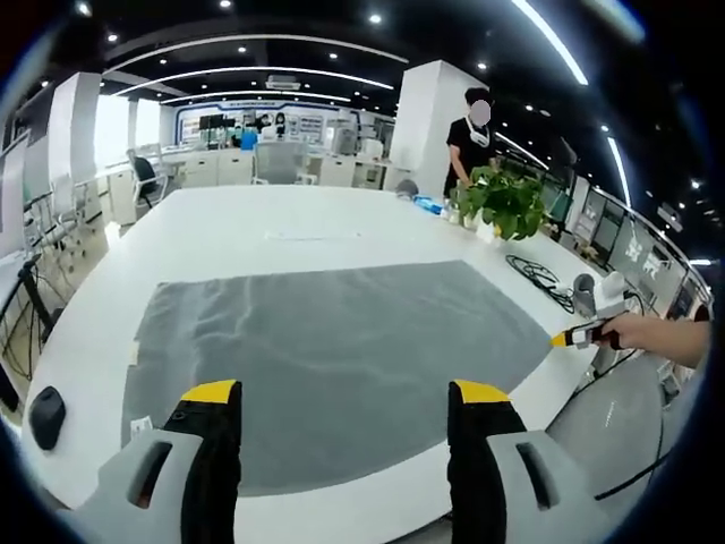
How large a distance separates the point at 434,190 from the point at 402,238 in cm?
274.3

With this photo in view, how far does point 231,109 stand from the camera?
167.31 inches

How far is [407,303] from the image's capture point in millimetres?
398

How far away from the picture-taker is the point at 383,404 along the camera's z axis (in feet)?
0.770

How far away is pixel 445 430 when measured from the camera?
210mm

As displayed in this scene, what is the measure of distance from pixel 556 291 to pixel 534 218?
0.261 metres

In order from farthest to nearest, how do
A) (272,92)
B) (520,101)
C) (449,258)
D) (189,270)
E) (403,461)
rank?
(272,92) → (520,101) → (449,258) → (189,270) → (403,461)

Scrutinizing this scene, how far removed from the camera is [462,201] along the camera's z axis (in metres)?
0.793

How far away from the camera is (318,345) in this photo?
0.293 metres

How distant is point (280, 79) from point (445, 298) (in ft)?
20.511

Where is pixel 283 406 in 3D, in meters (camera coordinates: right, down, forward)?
(-0.074, 0.136, 0.212)

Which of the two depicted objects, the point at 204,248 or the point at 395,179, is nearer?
the point at 204,248

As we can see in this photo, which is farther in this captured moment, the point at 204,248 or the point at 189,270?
the point at 204,248

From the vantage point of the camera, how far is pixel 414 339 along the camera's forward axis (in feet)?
1.076

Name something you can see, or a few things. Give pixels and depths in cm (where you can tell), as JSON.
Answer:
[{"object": "white table", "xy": [284, 232], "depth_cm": 55.2}, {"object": "person", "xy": [470, 143], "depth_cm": 139.4}, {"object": "grey towel", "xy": [329, 357], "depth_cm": 27.9}, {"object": "black mouse", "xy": [44, 415]}]

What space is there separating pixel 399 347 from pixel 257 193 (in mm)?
770

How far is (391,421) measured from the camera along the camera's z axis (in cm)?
21.7

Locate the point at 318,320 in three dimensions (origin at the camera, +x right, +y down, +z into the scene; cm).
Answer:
(-5.2, 6.4, 33.1)
